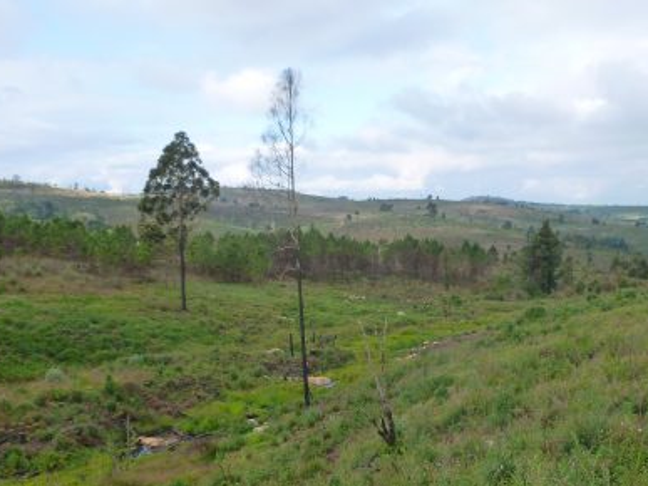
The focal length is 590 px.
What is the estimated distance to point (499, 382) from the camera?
13846 mm

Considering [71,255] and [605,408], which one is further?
[71,255]

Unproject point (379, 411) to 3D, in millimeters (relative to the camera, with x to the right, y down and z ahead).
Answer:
(1548, 4711, 15862)

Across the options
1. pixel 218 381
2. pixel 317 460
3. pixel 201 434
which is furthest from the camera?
pixel 218 381

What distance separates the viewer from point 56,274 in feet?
186

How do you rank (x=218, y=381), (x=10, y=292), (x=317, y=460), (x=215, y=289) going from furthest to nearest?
(x=215, y=289) → (x=10, y=292) → (x=218, y=381) → (x=317, y=460)

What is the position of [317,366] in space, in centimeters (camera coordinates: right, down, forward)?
(-34, 686, 3181)

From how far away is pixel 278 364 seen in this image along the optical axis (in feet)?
104

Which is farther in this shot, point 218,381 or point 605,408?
point 218,381

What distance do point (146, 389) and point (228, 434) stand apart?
6.94 m

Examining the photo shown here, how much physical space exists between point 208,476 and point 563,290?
5941 cm

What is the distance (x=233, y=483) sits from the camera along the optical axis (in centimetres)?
1369

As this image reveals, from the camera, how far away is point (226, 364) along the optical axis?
102ft

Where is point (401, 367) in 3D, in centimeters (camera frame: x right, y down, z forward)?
(309, 502, 2287)

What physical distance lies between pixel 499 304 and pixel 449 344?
34.6 meters

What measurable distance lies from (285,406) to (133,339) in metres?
16.1

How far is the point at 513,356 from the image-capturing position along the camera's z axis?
16.3 m

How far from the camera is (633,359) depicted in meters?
11.4

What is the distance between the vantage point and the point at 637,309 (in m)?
19.8

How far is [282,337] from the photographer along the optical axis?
3931 centimetres

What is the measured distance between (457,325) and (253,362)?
1901 cm

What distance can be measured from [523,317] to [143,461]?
706 inches

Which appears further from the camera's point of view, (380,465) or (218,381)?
(218,381)
